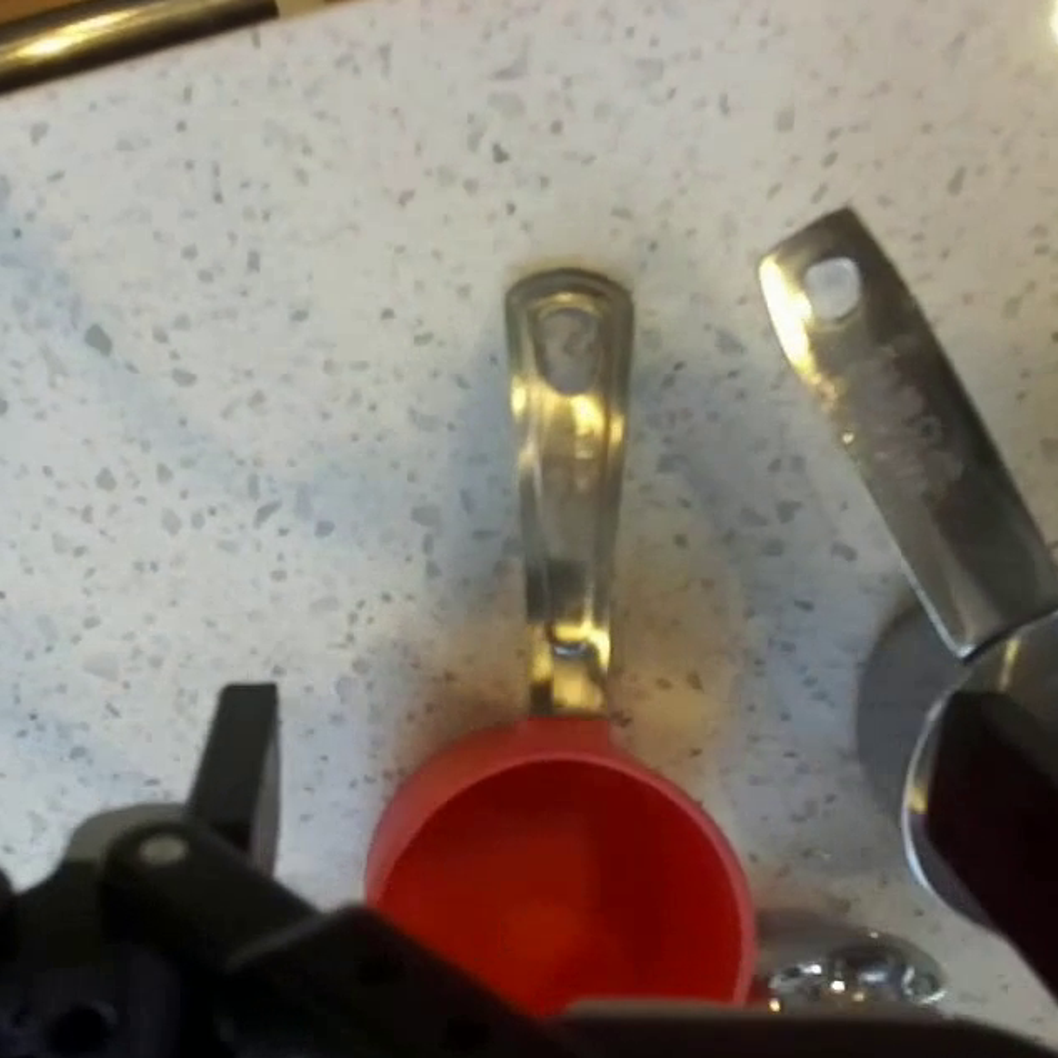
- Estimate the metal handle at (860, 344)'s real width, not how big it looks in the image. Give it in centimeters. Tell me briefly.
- Width-wise, the metal handle at (860, 344) comes in at 1.8 cm.
